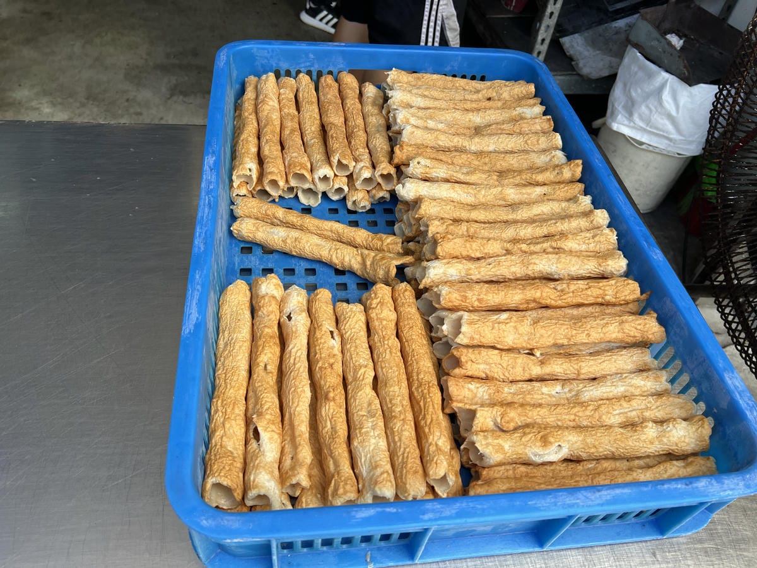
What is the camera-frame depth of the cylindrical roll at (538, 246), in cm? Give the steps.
Edges: (422, 249), (617, 239)
Actual size across the view ≈ 20.8 cm
Size in the image = √((617 − 422)² + (249 − 239)²) = 195 px
Focal length ≈ 570 px
Distance = focal length × actual size / size in the image = 570 × 20.8 / 195 = 60.8 cm
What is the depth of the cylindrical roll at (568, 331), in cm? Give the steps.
Edges: (444, 331), (665, 331)
Actual size across the view ≈ 20.7 cm
Size in the image = 665 − 444 = 221 px
Distance = focal length × actual size / size in the image = 570 × 20.7 / 221 = 53.4 cm
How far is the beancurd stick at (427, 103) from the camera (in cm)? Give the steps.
Edges: (387, 99), (540, 99)
Actual size across the view ≈ 20.9 cm
Size in the image = 540 − 387 = 153 px
Distance = focal length × actual size / size in the image = 570 × 20.9 / 153 = 77.9 cm
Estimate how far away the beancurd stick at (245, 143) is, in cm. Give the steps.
Edges: (250, 76), (245, 196)
Actual size across the view ≈ 15.1 cm
Size in the image = √((250 − 245)² + (196 − 76)²) = 120 px
Distance = focal length × actual size / size in the image = 570 × 15.1 / 120 = 71.7 cm
